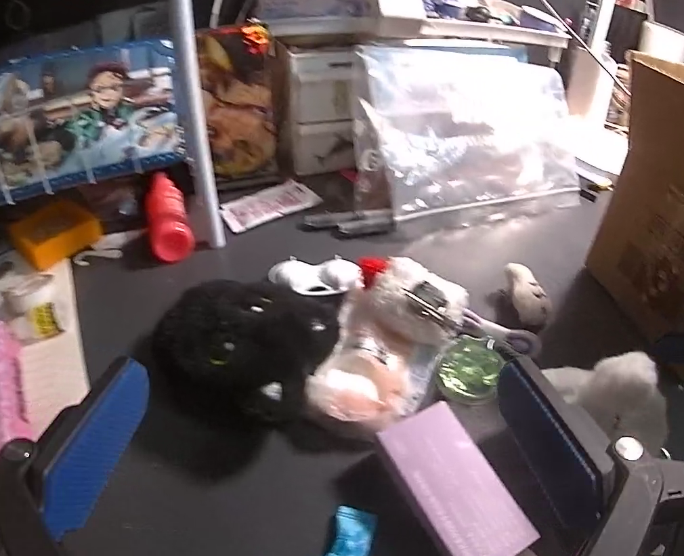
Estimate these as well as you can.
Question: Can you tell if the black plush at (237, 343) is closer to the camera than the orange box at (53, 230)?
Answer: Yes

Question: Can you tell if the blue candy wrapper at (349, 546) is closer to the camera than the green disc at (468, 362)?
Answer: Yes

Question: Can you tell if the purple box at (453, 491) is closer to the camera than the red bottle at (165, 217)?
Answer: Yes

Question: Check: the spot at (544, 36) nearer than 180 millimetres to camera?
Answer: No

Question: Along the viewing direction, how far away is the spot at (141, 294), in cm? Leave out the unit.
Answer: 28.1

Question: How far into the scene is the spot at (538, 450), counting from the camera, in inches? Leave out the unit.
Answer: 3.3

